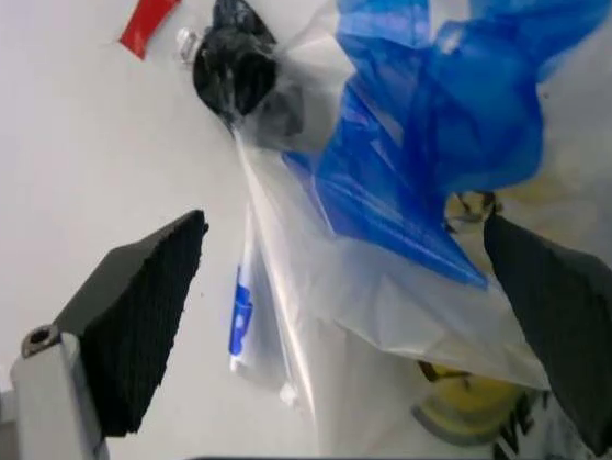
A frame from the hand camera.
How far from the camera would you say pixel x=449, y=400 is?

Estimated at 224 mm.

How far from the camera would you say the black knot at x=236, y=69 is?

Estimated at 262 mm.

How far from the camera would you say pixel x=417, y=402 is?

Estimated at 226 mm.

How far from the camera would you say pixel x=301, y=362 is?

Estimated at 239 mm.

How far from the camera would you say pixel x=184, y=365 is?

Estimated at 300 mm.

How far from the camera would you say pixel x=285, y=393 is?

Estimated at 289 mm.

